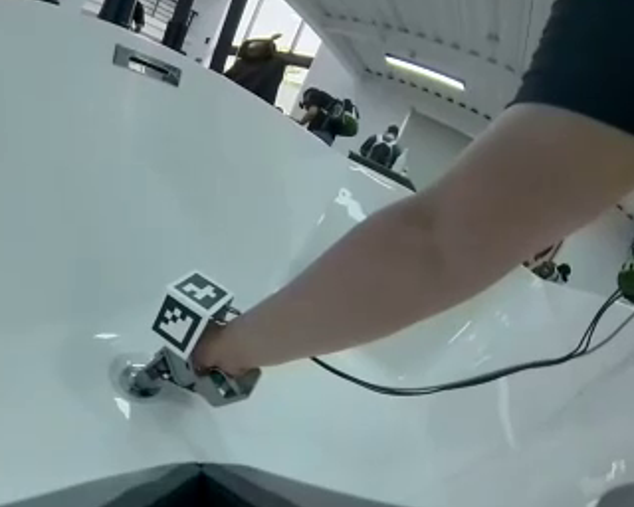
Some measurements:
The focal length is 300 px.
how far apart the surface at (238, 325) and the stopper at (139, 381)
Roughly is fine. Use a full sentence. The vector from the surface at (238, 325) to the stopper at (139, 381) has a length of 0.18 m.
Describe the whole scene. A bare arm with a dark sleeve reaches into a glossy white tub, with the hand holding a device bearing black-and-white square markers beside a metal drain. Dark cables run across the tub to the right. In the background is a bright room with windows, a ceiling light and several people.
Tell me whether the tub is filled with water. No, it isn't filled.
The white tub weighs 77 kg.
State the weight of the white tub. 77 kg
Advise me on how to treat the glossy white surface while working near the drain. Move gently and avoid scratching it.
